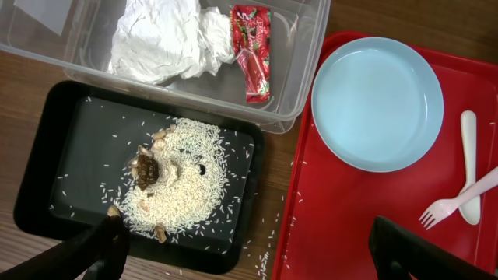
In the wrist camera view, aligning the jaws with the red wrapper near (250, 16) takes a move of 0.001 metres right and 0.073 metres up.
With respect to the fingers, the black tray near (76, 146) is located on the left.
The red wrapper has a depth from the camera of 0.340 metres.
